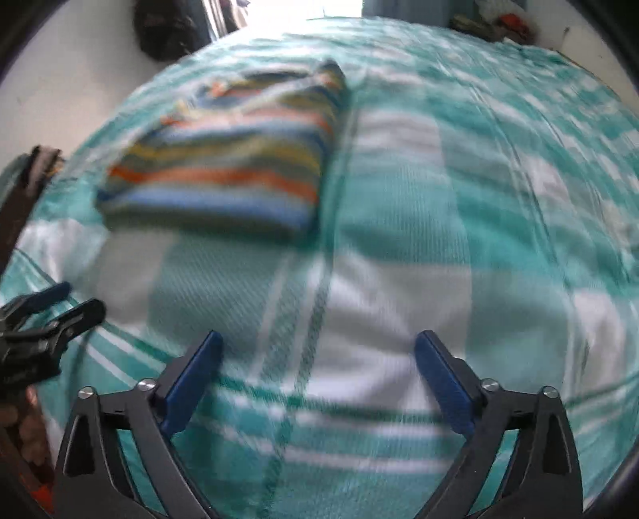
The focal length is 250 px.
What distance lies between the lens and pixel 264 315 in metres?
0.11

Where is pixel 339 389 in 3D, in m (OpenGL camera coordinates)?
(0.009, -0.053, -0.094)

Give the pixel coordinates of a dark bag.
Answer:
[167, 31]

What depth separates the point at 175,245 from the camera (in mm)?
135

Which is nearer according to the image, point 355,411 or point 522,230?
point 355,411

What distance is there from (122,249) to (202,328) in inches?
3.94

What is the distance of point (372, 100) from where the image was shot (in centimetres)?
22.1

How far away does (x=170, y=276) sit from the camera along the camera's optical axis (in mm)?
124

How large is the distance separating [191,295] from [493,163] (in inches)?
9.99

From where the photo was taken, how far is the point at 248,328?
0.11 meters

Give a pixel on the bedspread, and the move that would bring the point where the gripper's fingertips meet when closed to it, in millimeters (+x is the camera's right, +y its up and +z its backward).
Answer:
[459, 199], offset (95, 81, -15)

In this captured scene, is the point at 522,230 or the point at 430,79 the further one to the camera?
the point at 430,79

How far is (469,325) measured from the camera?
100 mm

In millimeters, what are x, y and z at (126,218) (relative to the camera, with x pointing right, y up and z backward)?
(-151, 37, -150)

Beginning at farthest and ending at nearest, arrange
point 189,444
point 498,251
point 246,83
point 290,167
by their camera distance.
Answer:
point 246,83, point 290,167, point 498,251, point 189,444

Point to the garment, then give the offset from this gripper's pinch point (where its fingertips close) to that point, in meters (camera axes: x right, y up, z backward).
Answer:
(236, 168), offset (-0.058, 0.104, -0.029)

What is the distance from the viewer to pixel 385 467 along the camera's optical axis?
7.5cm

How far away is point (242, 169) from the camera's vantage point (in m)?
0.16

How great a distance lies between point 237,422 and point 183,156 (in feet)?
0.64

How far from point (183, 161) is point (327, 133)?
121mm
